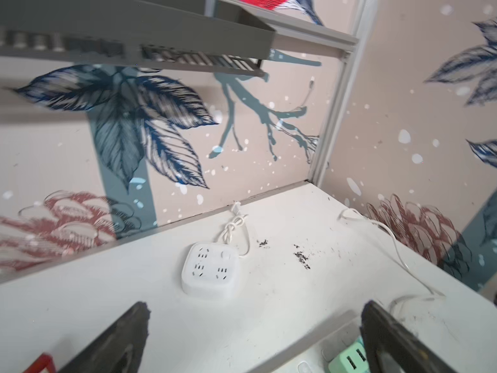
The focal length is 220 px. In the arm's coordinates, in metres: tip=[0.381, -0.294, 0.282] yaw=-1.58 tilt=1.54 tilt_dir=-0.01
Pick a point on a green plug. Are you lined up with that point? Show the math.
Green plug: at (347, 367)
Going straight down, the gripper lands: below the image
Error right in the image ~ 0.140 m
Error up in the image ~ 0.071 m
Image right, in the arm's axes = (cos(yaw), sin(yaw)) = (cos(-1.58), sin(-1.58)) = (-0.009, -1.000)
Image up, in the arm's axes = (-sin(yaw), cos(yaw)) = (1.000, -0.009)
Move = error right * image right + error up * image up = 0.140 * (-0.009, -1.000) + 0.071 * (1.000, -0.009) = (0.070, -0.141) m
New position = tip + move = (0.381, -0.294) + (0.070, -0.141) = (0.451, -0.435) m
Distance to move = sqrt(0.070**2 + (-0.141)**2) = 0.157 m
Lined up (within 0.02 m)? 0.157 >= 0.02, so no
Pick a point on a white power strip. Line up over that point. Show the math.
White power strip: at (210, 272)
Going straight down, the gripper lands: below the image
Error right in the image ~ -0.042 m
Error up in the image ~ 0.217 m
Image right, in the arm's axes = (cos(yaw), sin(yaw)) = (cos(-1.58), sin(-1.58)) = (-0.009, -1.000)
Image up, in the arm's axes = (-sin(yaw), cos(yaw)) = (1.000, -0.009)
Move = error right * image right + error up * image up = -0.042 * (-0.009, -1.000) + 0.217 * (1.000, -0.009) = (0.217, 0.040) m
New position = tip + move = (0.381, -0.294) + (0.217, 0.040) = (0.598, -0.254) m
Distance to move = sqrt(0.217**2 + 0.040**2) = 0.221 m
Lined up before moving (within 0.02 m)? 0.221 >= 0.02, so no
